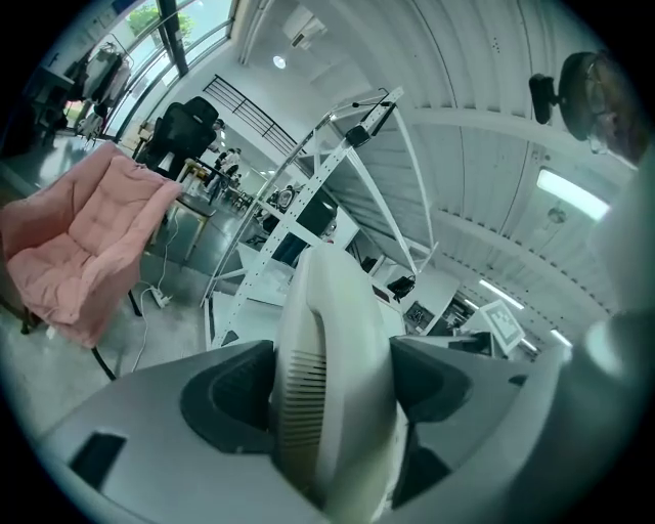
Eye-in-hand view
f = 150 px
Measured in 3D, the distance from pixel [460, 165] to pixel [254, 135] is 6.45 meters.
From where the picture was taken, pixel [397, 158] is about 0.94 meters away.
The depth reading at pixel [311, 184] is 0.59 meters.
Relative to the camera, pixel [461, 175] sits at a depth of 1.57 meters.
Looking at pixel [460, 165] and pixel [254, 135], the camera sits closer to pixel [460, 165].
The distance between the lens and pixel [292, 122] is 4.70 meters.
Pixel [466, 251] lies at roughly 2.90 meters from the camera.
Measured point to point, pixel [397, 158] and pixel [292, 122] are 6.34 meters apart.
